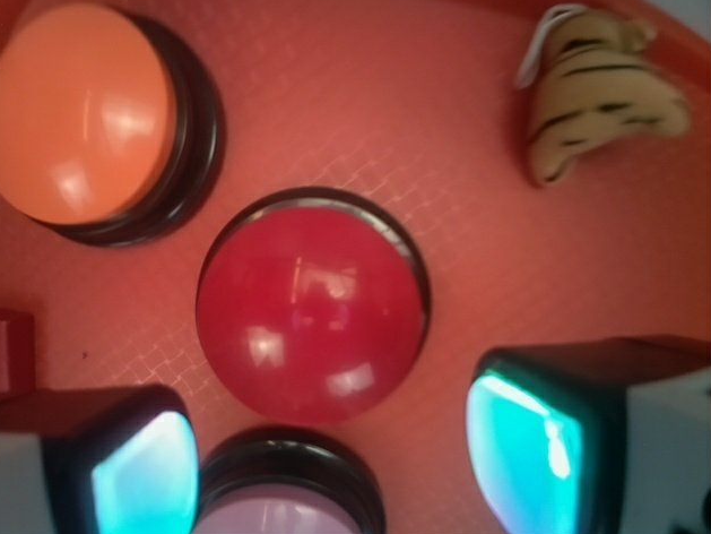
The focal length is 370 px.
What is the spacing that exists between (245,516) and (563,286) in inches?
5.79

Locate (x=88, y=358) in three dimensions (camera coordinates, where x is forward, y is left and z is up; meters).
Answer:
(0.146, 0.112, -0.038)

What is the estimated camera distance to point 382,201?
0.474 feet

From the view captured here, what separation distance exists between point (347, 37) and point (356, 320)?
0.11 m

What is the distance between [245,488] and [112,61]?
0.15m

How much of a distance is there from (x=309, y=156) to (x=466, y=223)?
66 mm

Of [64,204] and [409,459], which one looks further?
[409,459]

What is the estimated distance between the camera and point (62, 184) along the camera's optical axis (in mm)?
107

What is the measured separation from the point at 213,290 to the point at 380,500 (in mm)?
110

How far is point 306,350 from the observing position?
10.9 centimetres

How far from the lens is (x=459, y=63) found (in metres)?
0.14

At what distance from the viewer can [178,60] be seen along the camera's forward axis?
118mm

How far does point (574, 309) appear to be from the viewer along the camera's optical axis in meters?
0.15

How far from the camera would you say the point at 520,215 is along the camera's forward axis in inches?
5.80

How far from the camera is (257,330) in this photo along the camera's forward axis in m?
0.11

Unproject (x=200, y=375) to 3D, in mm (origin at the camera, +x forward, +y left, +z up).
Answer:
(148, 64, -44)

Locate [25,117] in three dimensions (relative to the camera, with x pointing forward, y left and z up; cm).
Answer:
(10.5, 10.5, 4.8)

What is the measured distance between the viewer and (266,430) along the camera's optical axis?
0.15 m

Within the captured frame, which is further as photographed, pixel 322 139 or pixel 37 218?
pixel 322 139

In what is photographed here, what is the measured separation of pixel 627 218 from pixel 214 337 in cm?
16.4

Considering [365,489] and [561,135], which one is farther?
[365,489]
